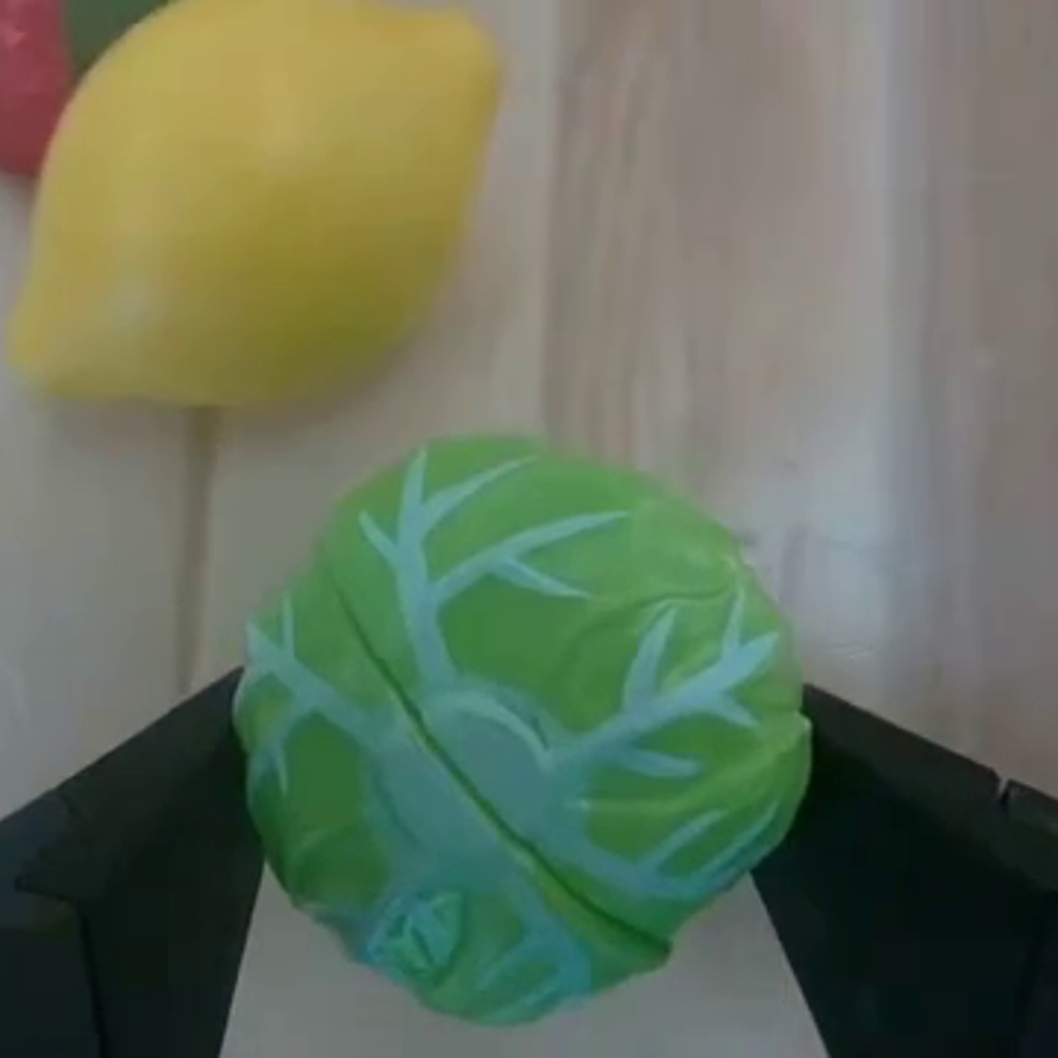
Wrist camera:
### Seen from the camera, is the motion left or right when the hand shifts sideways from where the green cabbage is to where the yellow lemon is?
left

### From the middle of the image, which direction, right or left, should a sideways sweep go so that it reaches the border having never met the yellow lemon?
right

